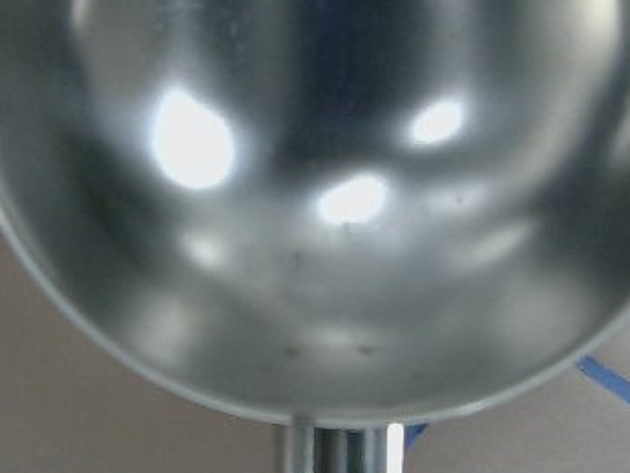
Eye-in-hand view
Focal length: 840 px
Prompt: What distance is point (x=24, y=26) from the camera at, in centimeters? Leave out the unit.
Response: 11.2

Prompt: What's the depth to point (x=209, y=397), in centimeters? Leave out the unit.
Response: 10.3

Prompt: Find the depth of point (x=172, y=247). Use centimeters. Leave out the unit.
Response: 11.7

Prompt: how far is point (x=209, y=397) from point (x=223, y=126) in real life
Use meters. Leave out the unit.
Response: 0.042

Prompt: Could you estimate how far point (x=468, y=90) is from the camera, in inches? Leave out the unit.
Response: 4.8

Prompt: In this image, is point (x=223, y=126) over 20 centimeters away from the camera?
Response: no

